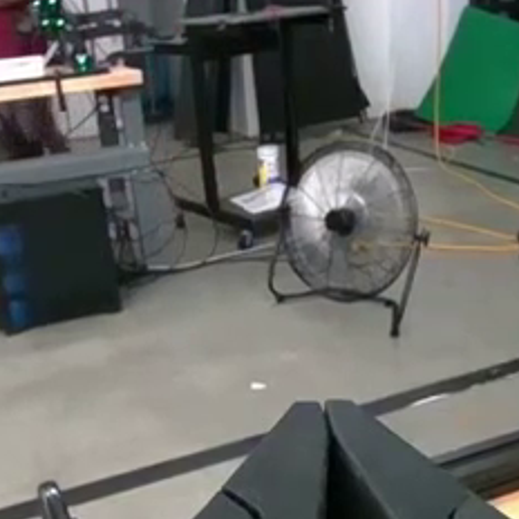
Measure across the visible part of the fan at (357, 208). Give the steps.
Physical size ~ 51.6 cm
Edges: (331, 299), (376, 147)
Apparent size = sqrt((376 - 331)**2 + (299 - 147)**2) = 159 px
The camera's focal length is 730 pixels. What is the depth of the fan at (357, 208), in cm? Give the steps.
Depth = focal length * physical size / apparent size = 730 * 51.6 / 159 = 236.9 cm
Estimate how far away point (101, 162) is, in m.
2.592
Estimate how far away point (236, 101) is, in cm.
400.3
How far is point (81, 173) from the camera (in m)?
2.568
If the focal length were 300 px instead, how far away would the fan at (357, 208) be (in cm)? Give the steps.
Depth = focal length * physical size / apparent size = 300 * 51.6 / 159 = 97.4 cm
